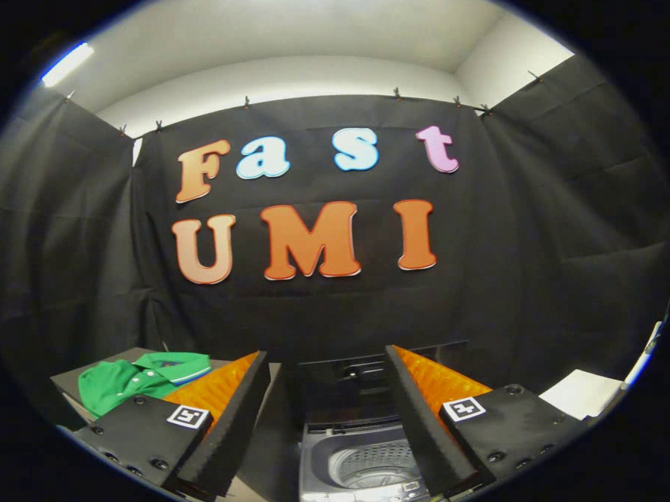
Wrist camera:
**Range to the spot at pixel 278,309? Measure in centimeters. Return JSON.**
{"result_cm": 93.7}

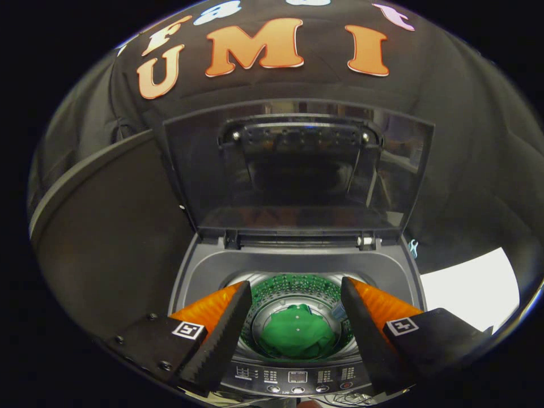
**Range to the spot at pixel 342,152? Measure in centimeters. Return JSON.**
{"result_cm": 21.9}

